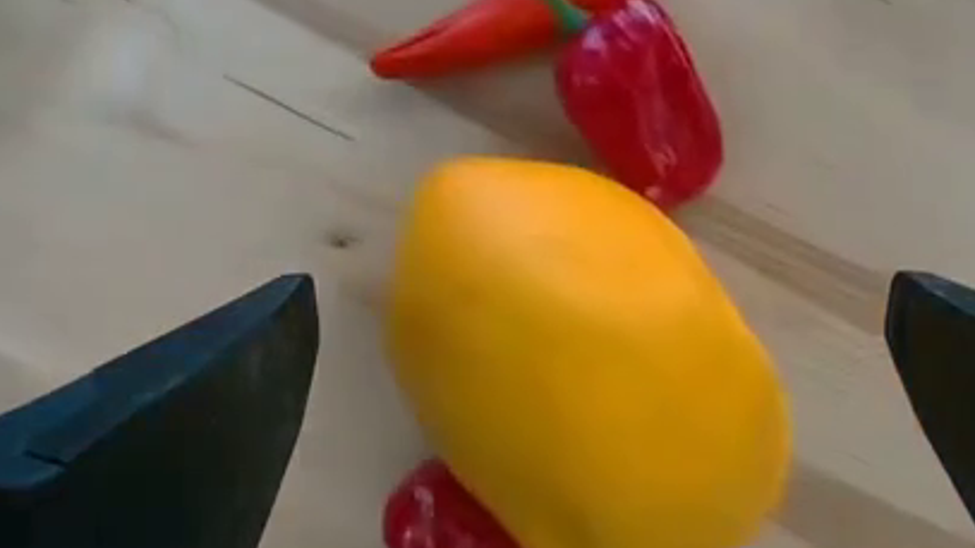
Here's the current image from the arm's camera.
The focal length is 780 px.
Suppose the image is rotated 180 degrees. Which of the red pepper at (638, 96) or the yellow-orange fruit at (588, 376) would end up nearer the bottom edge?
the red pepper

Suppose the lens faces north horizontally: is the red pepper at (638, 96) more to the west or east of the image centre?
east

